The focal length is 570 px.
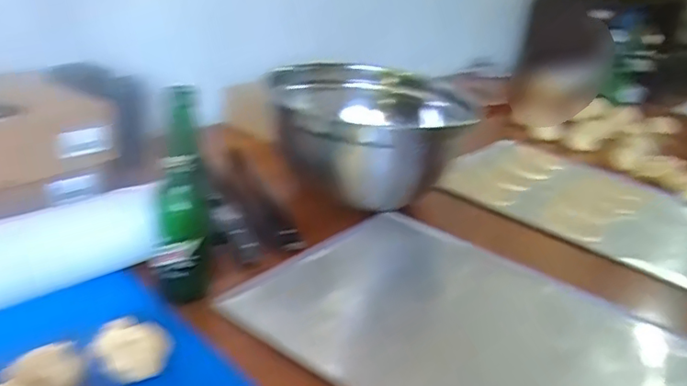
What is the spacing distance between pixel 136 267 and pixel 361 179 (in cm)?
32.0

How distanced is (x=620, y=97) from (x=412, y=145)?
110.1 cm

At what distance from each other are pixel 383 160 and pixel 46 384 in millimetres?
487

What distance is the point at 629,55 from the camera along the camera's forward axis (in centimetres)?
214.7

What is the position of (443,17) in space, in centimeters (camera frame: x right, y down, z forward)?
(34.0, -60.0, 194.8)

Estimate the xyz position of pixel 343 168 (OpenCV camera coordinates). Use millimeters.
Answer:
(1, -33, 781)

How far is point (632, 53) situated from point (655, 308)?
1648 mm

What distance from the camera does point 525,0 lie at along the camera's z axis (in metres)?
1.833

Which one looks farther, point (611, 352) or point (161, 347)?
point (611, 352)

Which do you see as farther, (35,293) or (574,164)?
(574,164)

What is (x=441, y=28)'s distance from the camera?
6.451ft

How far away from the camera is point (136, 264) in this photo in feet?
2.063

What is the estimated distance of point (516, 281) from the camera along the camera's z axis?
708mm

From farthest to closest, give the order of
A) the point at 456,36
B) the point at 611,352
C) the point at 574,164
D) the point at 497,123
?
1. the point at 456,36
2. the point at 497,123
3. the point at 574,164
4. the point at 611,352

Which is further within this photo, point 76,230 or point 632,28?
point 632,28

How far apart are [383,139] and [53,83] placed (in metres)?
0.416

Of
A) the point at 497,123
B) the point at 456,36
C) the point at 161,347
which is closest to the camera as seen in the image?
the point at 161,347

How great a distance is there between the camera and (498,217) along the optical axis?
913 mm

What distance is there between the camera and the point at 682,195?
104.0 centimetres

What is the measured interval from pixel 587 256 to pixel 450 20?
1.316 metres

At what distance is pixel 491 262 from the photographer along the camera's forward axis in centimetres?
72.8

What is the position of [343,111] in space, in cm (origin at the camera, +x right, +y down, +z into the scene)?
(-0.1, -12.9, 90.5)

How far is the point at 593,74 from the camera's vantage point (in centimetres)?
164.5
